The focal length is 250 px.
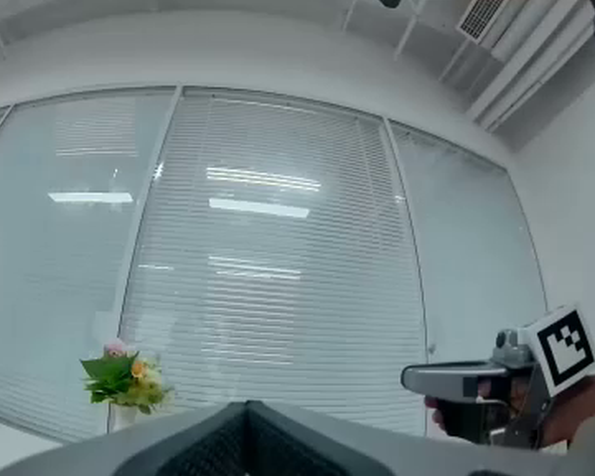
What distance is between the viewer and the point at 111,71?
1.03 meters

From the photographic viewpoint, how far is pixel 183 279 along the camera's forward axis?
27.77 inches

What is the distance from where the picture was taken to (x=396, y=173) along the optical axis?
1.16 metres

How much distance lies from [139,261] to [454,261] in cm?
123.2

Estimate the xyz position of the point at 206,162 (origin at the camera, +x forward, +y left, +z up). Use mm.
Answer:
(925, 341, 307)

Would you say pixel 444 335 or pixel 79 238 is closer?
pixel 79 238

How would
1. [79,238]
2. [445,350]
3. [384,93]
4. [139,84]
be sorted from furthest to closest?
[384,93] > [139,84] > [445,350] > [79,238]

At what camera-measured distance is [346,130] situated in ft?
3.99

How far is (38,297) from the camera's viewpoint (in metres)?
0.52

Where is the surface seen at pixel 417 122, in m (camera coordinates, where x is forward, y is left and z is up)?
(1.397, -0.701, 0.671)

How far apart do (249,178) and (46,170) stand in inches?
34.35

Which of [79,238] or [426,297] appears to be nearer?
[79,238]

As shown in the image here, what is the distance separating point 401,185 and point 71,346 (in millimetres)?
1420

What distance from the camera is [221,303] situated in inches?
27.81

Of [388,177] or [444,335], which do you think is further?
[388,177]

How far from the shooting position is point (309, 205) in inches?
37.55

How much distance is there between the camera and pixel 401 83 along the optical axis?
158.2cm

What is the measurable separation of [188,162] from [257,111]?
44.2cm

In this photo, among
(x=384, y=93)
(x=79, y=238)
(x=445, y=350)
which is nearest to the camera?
(x=79, y=238)

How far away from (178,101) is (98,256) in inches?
32.34

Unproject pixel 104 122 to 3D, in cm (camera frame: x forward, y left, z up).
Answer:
(89.3, 83.2, 57.5)

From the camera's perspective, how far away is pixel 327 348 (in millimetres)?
734

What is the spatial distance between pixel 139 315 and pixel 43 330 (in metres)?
0.35
